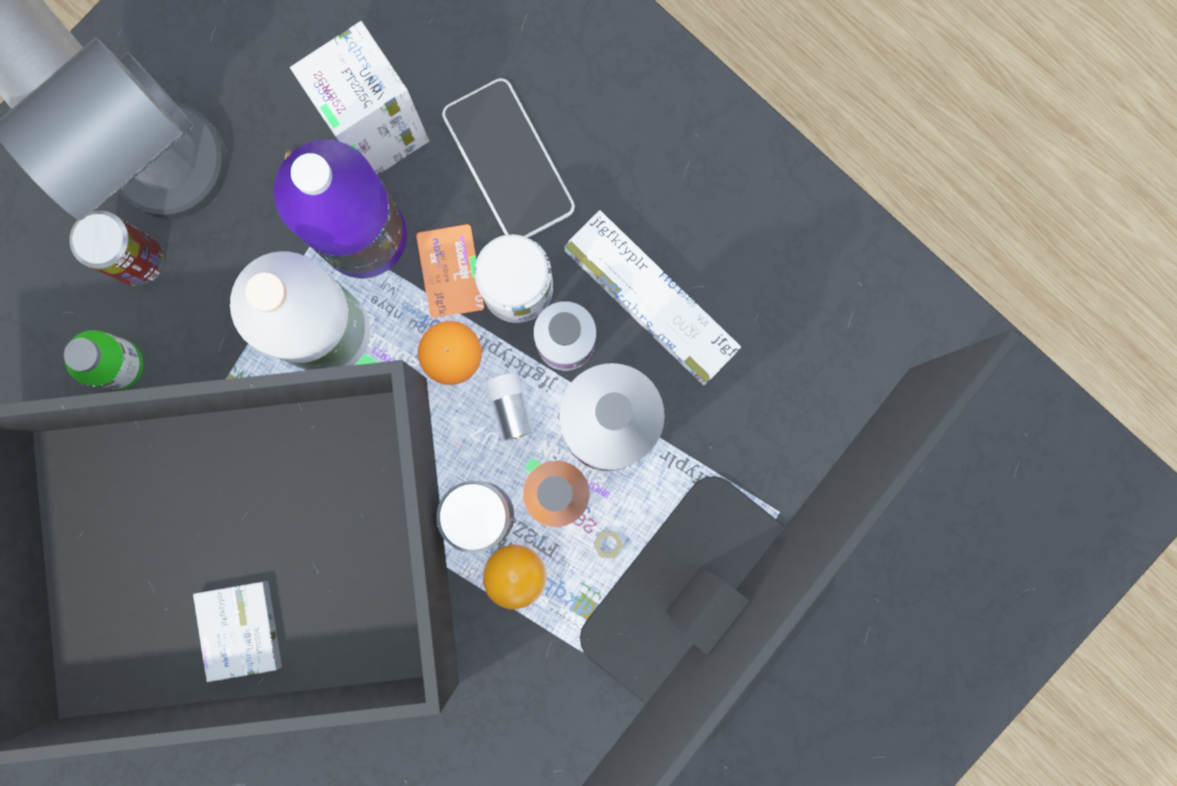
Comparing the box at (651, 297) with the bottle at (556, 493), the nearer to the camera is the bottle.
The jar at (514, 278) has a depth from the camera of 1.5m.
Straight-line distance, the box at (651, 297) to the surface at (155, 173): 0.5m.
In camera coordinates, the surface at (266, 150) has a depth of 1.6m.
